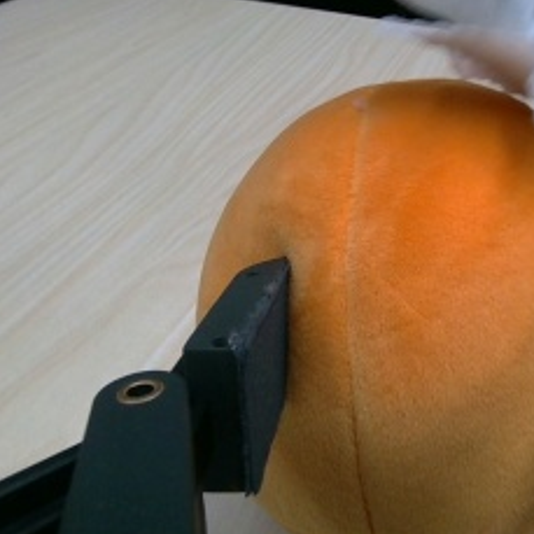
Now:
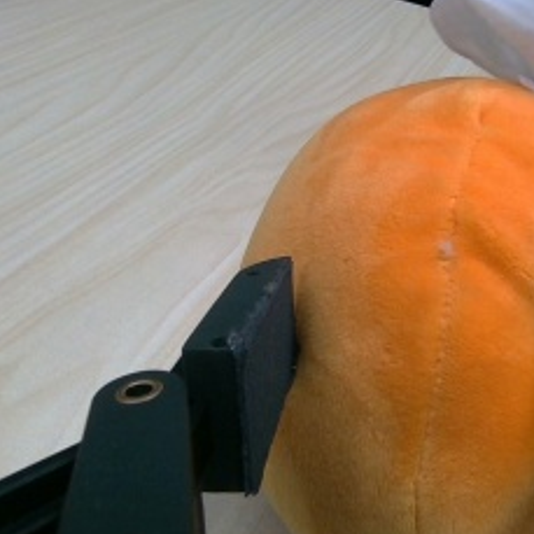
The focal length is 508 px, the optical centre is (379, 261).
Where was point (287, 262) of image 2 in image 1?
on the gripper
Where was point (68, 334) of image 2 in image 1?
[36, 411]
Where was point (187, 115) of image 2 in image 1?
[148, 168]
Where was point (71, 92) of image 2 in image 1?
[34, 159]
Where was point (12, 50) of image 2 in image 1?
out of view
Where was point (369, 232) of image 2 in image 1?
hidden
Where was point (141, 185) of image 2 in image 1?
[103, 247]
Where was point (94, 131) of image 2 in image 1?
[57, 197]
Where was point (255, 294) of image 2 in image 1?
on the gripper
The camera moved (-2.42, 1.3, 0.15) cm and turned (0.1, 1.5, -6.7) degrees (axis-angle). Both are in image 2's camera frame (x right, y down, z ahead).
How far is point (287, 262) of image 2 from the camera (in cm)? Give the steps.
Same point in image 1: it moves with the camera, so can't triangulate
Estimated depth ≈ 9.3 cm
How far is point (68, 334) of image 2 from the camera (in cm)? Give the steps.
Same point in image 1: (36, 411)
Lens distortion: small
Corrected for the turn = (36, 411) rotated by (-0.1, -1.5, 6.7) degrees = (1, 372)
Shift in x = 1 − 68 = -67 px
Pixels from centre = 1 − 379 = -378 px
Depth = (focal length × move right − pixels from centre × move ahead) ÷ shift = (508 × (-2.42) − (-378) × 0.15) ÷ (-67) = (-1229.36 − (-56.7)) ÷ (-67) = -1172.66 ÷ (-67) = 17.5 cm
